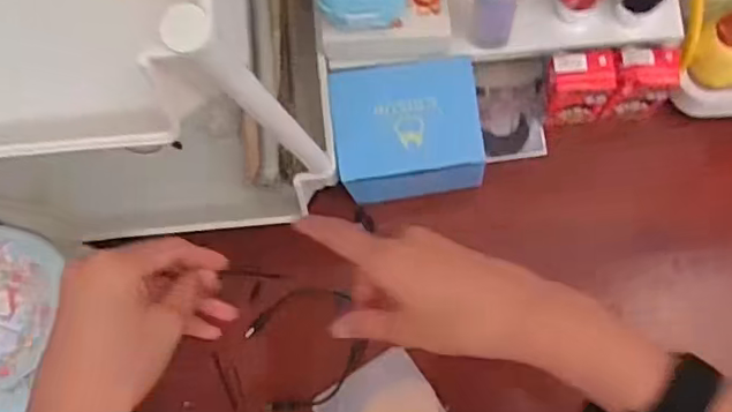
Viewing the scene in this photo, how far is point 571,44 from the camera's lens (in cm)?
56.4

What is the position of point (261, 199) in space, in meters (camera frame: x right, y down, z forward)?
(-0.092, -0.004, 0.640)

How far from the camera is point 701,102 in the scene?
58.6cm

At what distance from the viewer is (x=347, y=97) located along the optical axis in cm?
55.4

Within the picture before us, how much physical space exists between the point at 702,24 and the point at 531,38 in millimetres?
148

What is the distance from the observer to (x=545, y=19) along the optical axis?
55.8 cm

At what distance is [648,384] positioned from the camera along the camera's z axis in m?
0.28

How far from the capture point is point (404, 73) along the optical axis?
0.56 metres

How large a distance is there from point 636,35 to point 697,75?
0.08m

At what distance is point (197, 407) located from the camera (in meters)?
0.60

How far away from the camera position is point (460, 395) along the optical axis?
0.61m

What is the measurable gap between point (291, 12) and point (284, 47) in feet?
0.11

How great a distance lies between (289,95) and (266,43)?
0.04 m

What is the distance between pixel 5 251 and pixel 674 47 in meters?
0.54

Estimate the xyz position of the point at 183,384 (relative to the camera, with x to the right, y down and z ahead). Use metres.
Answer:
(-0.155, 0.158, 0.604)

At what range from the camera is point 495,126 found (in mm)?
624

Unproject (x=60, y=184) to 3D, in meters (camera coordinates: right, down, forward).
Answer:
(-0.257, -0.016, 0.630)
